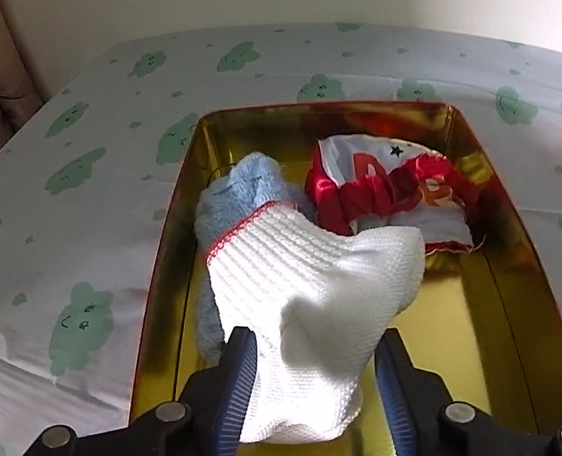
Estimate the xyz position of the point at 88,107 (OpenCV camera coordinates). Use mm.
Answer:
(-224, -138, 400)

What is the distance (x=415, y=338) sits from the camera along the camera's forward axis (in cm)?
18.9

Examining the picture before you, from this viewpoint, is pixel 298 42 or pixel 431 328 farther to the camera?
pixel 298 42

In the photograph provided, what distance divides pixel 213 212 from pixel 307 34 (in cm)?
32.8

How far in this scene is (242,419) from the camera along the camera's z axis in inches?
3.62

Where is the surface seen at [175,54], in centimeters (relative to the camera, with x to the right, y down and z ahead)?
(-13.8, -22.1, 45.7)

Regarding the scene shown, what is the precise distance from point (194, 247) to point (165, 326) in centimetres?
6.1

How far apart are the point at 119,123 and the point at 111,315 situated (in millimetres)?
226

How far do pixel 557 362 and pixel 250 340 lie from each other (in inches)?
5.12

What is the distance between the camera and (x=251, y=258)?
0.134m

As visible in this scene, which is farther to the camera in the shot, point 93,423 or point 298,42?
point 298,42

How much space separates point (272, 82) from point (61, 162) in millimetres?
223

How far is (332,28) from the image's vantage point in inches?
17.32

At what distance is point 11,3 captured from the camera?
0.511 metres

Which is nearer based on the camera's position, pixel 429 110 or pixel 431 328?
pixel 431 328

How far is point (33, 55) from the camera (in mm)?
602

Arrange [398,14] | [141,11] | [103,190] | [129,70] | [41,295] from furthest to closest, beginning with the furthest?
[141,11], [129,70], [398,14], [103,190], [41,295]

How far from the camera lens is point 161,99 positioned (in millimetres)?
383

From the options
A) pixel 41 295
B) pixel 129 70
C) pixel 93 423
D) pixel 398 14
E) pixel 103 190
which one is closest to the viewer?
pixel 93 423

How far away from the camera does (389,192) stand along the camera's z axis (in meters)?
0.210

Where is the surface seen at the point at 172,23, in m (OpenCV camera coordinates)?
(-0.164, -0.298, 0.505)

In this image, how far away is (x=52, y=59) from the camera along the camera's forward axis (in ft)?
1.971

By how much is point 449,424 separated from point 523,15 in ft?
1.619
